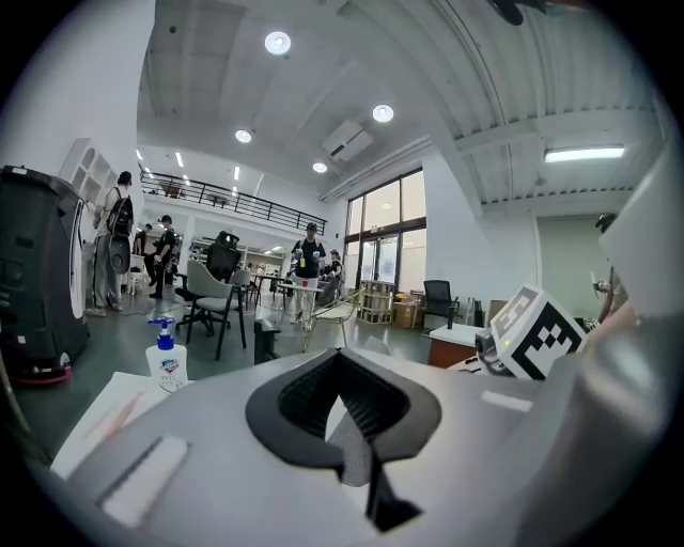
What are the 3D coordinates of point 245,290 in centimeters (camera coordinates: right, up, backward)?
(-171.3, -38.7, -281.5)

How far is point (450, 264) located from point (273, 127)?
6651 mm

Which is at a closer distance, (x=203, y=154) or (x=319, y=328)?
(x=319, y=328)

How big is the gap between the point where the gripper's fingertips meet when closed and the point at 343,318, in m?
1.225

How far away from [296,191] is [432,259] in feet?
19.435

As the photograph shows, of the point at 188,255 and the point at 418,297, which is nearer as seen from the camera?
the point at 418,297

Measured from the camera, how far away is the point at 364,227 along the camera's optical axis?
18.729ft

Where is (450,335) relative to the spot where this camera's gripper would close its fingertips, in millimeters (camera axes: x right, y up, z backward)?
(741, -382, -774)

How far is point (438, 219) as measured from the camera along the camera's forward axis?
3.307 meters

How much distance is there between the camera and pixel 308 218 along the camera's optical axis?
265.18 inches

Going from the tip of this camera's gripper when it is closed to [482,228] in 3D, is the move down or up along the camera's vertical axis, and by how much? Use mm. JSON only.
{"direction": "up", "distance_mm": 894}

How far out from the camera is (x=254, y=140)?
466.6 centimetres

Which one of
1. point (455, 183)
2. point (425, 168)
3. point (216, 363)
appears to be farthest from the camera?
point (425, 168)

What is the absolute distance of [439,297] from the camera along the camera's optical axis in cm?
236.5

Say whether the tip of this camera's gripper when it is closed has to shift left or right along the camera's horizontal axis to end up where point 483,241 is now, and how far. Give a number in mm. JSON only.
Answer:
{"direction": "right", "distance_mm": 2918}

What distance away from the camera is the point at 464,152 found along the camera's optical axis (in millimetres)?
1336

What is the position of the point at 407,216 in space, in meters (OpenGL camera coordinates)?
(2.090, 1.558, -4.347)

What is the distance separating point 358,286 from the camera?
5.530 metres

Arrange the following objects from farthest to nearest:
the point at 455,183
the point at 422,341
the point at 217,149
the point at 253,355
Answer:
the point at 217,149, the point at 455,183, the point at 422,341, the point at 253,355

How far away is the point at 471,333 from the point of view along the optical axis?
36.28 inches

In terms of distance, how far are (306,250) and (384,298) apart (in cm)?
187.0

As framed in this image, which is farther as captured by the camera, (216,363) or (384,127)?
(384,127)

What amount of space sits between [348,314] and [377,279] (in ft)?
12.488

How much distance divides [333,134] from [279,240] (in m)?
4.322

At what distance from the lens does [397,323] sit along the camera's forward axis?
310.1 cm

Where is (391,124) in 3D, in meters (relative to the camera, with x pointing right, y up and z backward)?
(1.601, 4.177, -3.566)

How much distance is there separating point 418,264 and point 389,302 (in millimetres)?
1433
